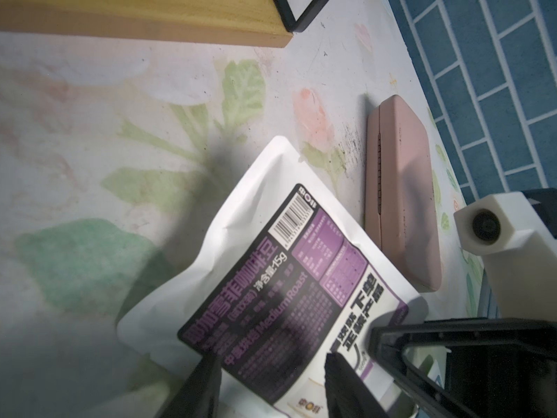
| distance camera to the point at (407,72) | 34.7 cm |
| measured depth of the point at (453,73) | 39.8 cm |
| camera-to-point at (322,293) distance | 10.5 cm |
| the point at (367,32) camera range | 28.3 cm |
